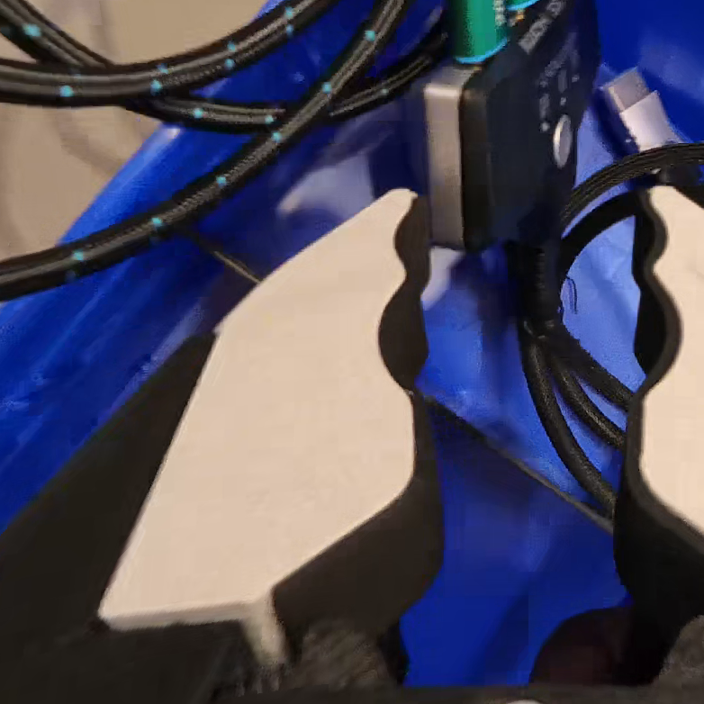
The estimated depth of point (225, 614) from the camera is 7.1cm.
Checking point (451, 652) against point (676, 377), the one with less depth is point (676, 377).
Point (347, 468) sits 8.0cm from the camera.
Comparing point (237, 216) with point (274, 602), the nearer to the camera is point (274, 602).
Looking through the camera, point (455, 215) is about 15.0cm away.
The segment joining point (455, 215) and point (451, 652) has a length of 17.9cm.
